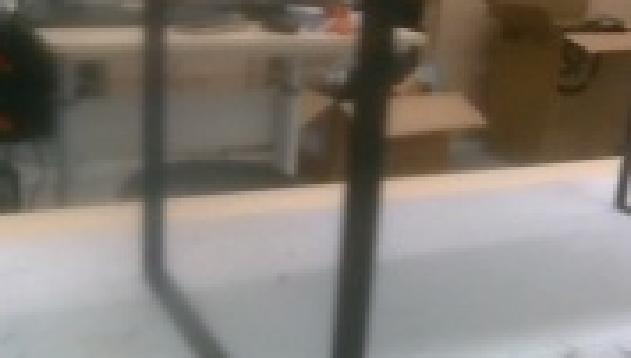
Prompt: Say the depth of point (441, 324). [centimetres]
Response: Around 39.3 centimetres.

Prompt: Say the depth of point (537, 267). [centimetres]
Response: Around 46.9 centimetres.

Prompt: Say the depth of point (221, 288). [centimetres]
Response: Around 40.5 centimetres.

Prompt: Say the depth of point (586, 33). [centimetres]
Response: Around 287.9 centimetres.

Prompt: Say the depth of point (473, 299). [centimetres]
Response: Around 42.1 centimetres.

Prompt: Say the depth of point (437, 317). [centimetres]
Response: Around 40.1 centimetres.

